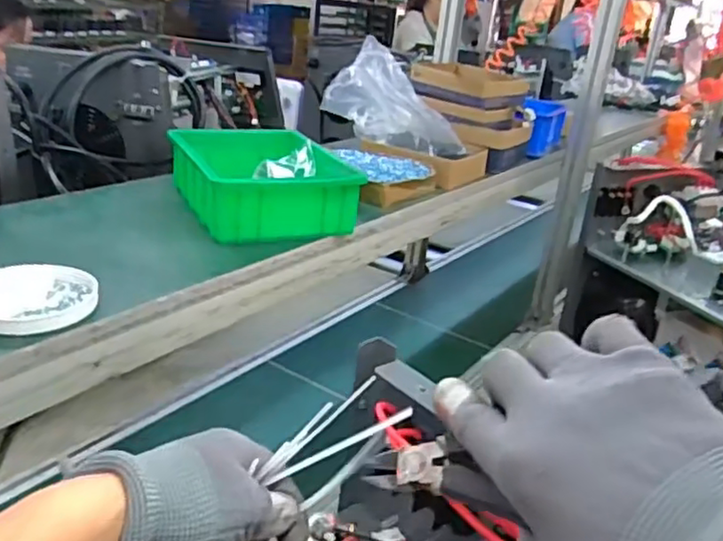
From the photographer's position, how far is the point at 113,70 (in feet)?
3.650

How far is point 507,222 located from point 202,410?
55.61 inches

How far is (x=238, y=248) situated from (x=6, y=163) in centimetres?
43.6

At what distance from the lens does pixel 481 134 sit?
43.24 inches

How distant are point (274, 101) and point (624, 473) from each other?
4.956ft

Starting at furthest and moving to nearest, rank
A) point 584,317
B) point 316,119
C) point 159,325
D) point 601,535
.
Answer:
point 316,119, point 584,317, point 159,325, point 601,535

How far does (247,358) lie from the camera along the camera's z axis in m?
1.260

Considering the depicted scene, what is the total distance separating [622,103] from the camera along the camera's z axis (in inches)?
85.79

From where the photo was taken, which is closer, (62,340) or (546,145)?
(62,340)

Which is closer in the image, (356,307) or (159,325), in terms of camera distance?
(159,325)

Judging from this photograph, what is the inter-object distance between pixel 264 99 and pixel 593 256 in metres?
0.878

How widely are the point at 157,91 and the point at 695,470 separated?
1049mm

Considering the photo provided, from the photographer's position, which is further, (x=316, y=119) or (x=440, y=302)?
(x=316, y=119)

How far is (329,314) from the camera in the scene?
1478 millimetres

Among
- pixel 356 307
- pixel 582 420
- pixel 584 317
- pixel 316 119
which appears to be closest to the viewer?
pixel 582 420

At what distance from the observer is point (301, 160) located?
86.5cm

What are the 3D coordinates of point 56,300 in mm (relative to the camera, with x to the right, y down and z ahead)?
(-252, 25, 547)

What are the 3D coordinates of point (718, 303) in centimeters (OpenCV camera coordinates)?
(52.3, 4.9, 97.1)

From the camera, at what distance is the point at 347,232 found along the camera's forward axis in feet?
2.505

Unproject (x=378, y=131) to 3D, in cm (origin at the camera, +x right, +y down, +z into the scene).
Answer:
(2.8, -22.7, 107.9)

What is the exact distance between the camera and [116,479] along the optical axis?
0.852ft

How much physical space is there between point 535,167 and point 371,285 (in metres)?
0.496

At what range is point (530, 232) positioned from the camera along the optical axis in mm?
2263
